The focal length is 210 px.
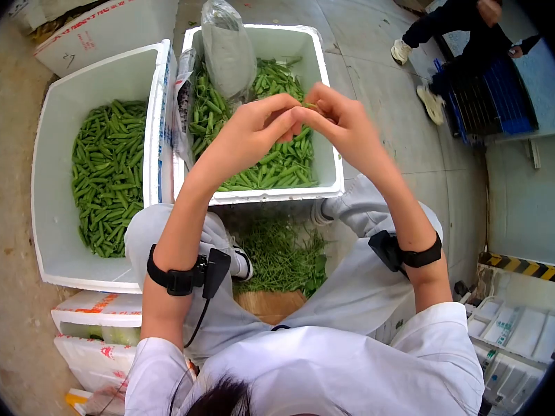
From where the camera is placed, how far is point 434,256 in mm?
226

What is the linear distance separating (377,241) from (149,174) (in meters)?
0.42

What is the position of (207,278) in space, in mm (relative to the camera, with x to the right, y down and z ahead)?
(-91, 93, 258)

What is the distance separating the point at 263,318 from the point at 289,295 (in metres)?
0.18

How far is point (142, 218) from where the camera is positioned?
266 millimetres

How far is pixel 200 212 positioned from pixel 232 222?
19.45 inches

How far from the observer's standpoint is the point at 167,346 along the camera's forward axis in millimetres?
188

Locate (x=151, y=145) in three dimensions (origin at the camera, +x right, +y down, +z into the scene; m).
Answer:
(-0.250, -0.127, 0.358)

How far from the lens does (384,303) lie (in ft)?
1.07

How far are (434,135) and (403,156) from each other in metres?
0.34

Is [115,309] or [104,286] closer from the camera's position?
[104,286]

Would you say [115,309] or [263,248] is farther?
[263,248]

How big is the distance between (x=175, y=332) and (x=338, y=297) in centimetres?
30.0

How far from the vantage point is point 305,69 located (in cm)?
63.1

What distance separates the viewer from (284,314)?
548 mm

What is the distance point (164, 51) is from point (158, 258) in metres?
0.46

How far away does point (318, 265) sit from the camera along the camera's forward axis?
2.419 ft

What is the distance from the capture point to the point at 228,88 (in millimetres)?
573

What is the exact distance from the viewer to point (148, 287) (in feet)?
0.71

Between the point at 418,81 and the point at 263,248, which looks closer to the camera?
the point at 263,248

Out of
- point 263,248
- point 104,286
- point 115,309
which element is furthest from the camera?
point 263,248

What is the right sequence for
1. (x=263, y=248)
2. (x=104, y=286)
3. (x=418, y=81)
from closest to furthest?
(x=104, y=286), (x=263, y=248), (x=418, y=81)

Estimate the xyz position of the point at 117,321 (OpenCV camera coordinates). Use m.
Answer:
(-0.367, 0.267, 0.336)
